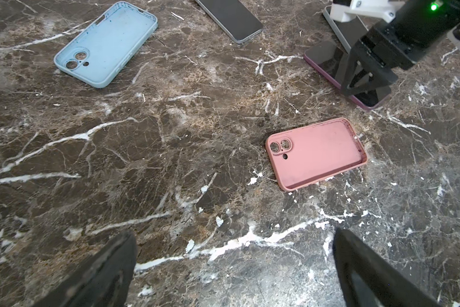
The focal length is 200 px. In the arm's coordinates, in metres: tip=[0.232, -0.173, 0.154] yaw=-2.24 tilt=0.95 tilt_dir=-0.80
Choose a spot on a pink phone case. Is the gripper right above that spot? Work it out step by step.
Pink phone case: at (316, 153)
Spot straight below the gripper: (208, 241)
Gap right in the image ≈ 0.151 m
Gap up in the image ≈ 0.106 m
Image right, in the arm's axes = (cos(yaw), sin(yaw)) = (cos(-2.24), sin(-2.24)) = (-0.620, -0.784)
Image up, in the arm's axes = (-sin(yaw), cos(yaw)) = (0.784, -0.620)
Move = gap right × image right + gap up × image up = 0.151 × (-0.620, -0.784) + 0.106 × (0.784, -0.620) = (-0.011, -0.184) m
Target = tip + move = (0.232, -0.173) + (-0.011, -0.184) = (0.221, -0.357) m
Distance to move = √((-0.011)² + (-0.184)²) = 0.184 m
Lined up (within 0.02 m)? 0.184 ≥ 0.02, so no
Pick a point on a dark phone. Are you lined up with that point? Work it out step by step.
Dark phone: at (226, 10)
Spot straight below the gripper: (208, 241)
Gap right in the image ≈ 0.012 m
Gap up in the image ≈ 0.355 m
Image right, in the arm's axes = (cos(yaw), sin(yaw)) = (cos(-2.24), sin(-2.24)) = (-0.620, -0.784)
Image up, in the arm's axes = (-sin(yaw), cos(yaw)) = (0.784, -0.620)
Move = gap right × image right + gap up × image up = 0.012 × (-0.620, -0.784) + 0.355 × (0.784, -0.620) = (0.271, -0.230) m
Target = tip + move = (0.232, -0.173) + (0.271, -0.230) = (0.503, -0.403) m
Distance to move = √(0.271² + (-0.230)²) = 0.355 m
Lined up (within 0.02 m)? 0.355 ≥ 0.02, so no
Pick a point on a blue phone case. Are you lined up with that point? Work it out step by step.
Blue phone case: at (108, 44)
Spot straight below the gripper: (208, 241)
Gap right in the image ≈ -0.165 m
Gap up in the image ≈ 0.247 m
Image right, in the arm's axes = (cos(yaw), sin(yaw)) = (cos(-2.24), sin(-2.24)) = (-0.620, -0.784)
Image up, in the arm's axes = (-sin(yaw), cos(yaw)) = (0.784, -0.620)
Move = gap right × image right + gap up × image up = -0.165 × (-0.620, -0.784) + 0.247 × (0.784, -0.620) = (0.296, -0.024) m
Target = tip + move = (0.232, -0.173) + (0.296, -0.024) = (0.528, -0.197) m
Distance to move = √(0.296² + (-0.024)²) = 0.297 m
Lined up (within 0.02 m)? 0.297 ≥ 0.02, so no
